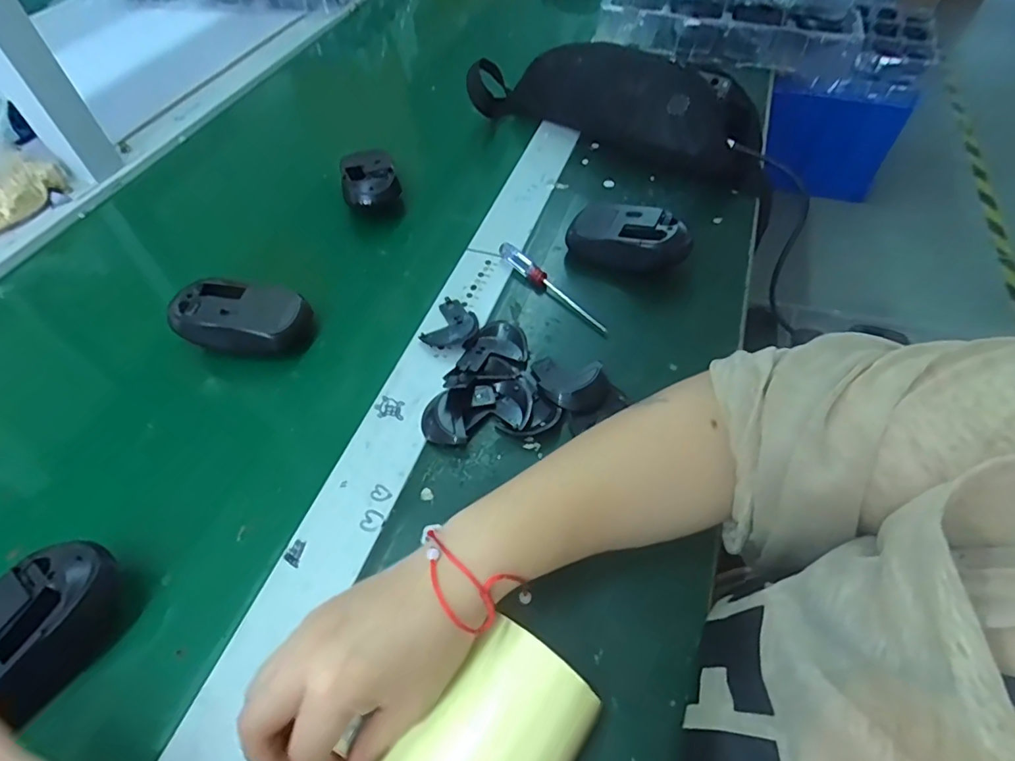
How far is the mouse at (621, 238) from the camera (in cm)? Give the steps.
Edges: (565, 234), (692, 246)
Real span across the line of sight ≈ 11.0 cm
Apparent span = √((692 - 565)² + (246 - 234)²) = 128 px
Focal length ≈ 520 px
Distance = focal length × real span / apparent span = 520 × 11.0 / 128 = 44.7 cm
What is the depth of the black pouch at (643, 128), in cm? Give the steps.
Edges: (471, 66), (771, 207)
Real span across the line of sight ≈ 34.5 cm
Apparent span = √((771 - 471)² + (207 - 66)²) = 331 px
Distance = focal length × real span / apparent span = 520 × 34.5 / 331 = 54.2 cm
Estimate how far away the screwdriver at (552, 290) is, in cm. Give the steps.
Edges: (500, 245), (604, 335)
Real span across the line of sight ≈ 11.7 cm
Apparent span = √((604 - 500)² + (335 - 245)²) = 138 px
Distance = focal length × real span / apparent span = 520 × 11.7 / 138 = 44.1 cm
